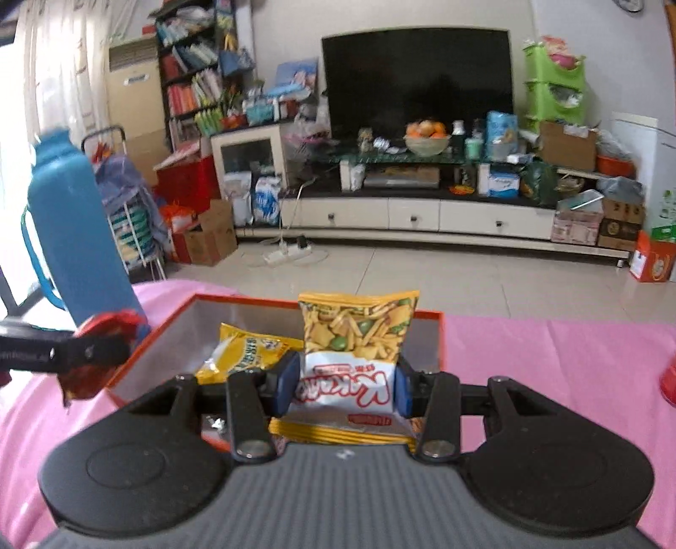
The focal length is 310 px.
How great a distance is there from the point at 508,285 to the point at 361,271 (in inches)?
24.98

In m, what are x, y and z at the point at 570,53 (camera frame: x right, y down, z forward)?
(1.184, -1.210, 1.016)

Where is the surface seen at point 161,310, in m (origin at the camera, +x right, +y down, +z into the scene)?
(-0.330, 0.052, 0.484)

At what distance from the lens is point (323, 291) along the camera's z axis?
1264mm

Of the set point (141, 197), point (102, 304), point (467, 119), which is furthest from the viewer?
point (467, 119)

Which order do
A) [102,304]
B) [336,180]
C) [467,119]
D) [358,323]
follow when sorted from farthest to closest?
1. [336,180]
2. [467,119]
3. [102,304]
4. [358,323]

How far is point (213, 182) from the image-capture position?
65.89 inches

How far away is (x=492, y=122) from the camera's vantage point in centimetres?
119.8

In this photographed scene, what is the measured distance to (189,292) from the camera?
1.743 ft

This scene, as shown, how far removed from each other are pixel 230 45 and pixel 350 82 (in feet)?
3.024

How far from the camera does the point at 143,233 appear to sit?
4.036 ft

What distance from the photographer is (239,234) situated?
1.683 meters

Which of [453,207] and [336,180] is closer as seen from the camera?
[453,207]

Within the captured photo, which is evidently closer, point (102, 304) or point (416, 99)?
point (102, 304)

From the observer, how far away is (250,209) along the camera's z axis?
1.663 metres

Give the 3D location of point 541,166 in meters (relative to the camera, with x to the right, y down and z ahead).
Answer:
(0.822, -0.487, 1.100)

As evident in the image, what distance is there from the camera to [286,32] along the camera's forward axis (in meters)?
1.615

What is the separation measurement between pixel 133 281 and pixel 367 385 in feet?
5.077

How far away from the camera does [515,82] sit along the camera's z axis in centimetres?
135.8

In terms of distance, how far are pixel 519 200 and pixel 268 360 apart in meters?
1.340

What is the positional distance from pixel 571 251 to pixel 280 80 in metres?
1.993

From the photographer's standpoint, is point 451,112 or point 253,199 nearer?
point 451,112

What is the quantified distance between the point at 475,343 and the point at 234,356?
0.926 ft
